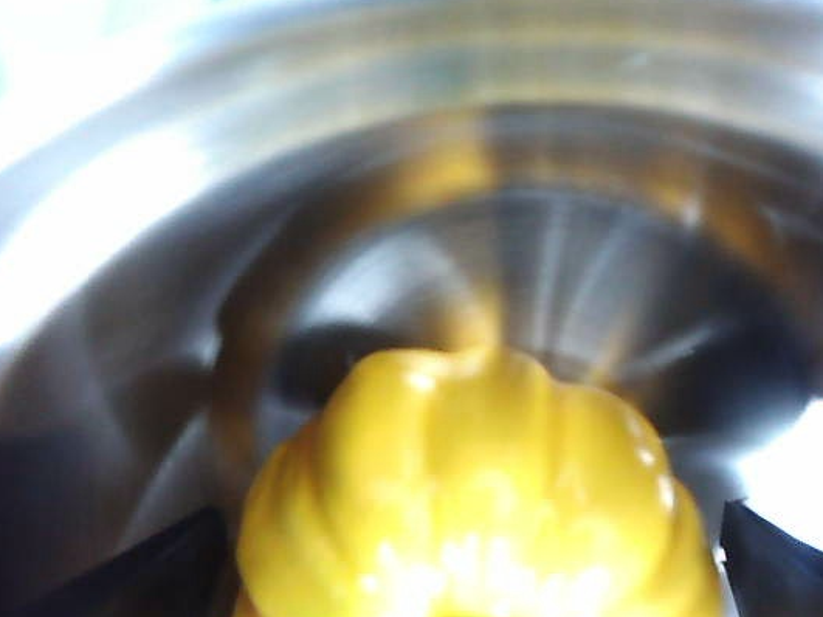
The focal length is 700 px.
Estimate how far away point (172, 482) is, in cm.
12.7
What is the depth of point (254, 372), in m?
0.125
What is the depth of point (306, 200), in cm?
11.7
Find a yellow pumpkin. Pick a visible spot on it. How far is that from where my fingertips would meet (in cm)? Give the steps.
Where the fingertips would meet: pixel (478, 528), depth ~ 12.3 cm
Yellow pumpkin: pixel (476, 504), depth ~ 8.6 cm
Ahead = object depth - fingertip depth = 8.6 - 12.3 = -3.7 cm
Right of the fingertips ~ -0.1 cm
Down from the fingertips ~ -1.2 cm
Straight-line distance = sqrt(ahead**2 + right**2 + down**2) = sqrt((-3.7)**2 + (-0.1)**2 + (-1.2)**2) = 3.9 cm
